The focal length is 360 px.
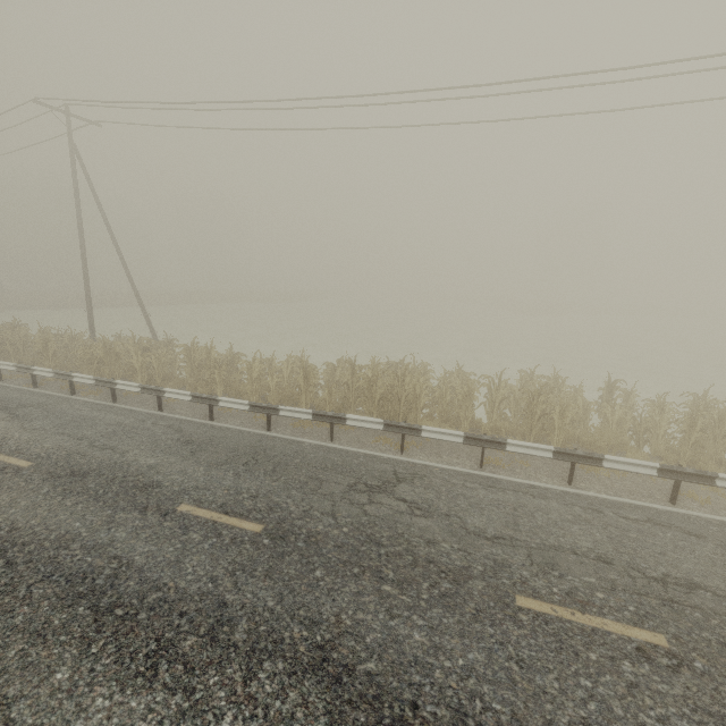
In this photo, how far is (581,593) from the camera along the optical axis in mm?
5219

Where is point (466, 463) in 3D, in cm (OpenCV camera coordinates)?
(267, 258, 933)

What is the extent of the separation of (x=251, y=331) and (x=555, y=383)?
83.1ft

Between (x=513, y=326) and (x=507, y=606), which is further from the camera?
(x=513, y=326)

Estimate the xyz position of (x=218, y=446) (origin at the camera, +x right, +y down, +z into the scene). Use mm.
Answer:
(-3692, 2128, 9266)

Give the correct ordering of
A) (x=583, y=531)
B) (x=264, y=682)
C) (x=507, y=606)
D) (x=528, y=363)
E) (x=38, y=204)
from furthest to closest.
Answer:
(x=38, y=204) > (x=528, y=363) > (x=583, y=531) > (x=507, y=606) > (x=264, y=682)

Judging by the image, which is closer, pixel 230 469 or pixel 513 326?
pixel 230 469

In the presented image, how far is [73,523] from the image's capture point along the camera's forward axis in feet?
20.5

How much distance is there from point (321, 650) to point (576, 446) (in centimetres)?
928

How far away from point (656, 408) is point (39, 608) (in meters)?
14.9

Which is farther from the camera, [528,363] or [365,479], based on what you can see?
[528,363]

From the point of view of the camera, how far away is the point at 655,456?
1020 cm

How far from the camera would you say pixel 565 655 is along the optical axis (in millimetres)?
4355

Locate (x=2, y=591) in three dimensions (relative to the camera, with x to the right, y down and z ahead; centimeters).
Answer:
(-492, 312, 496)

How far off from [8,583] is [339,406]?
8.50 meters

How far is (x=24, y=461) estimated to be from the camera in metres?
8.12

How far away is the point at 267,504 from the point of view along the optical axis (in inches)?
274

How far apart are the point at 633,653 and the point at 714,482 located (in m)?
4.99

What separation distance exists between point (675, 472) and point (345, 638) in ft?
24.7

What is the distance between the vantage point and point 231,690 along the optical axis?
3.90 metres

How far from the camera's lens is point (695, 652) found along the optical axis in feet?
14.5

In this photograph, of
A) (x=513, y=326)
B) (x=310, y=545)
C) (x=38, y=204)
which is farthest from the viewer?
(x=38, y=204)
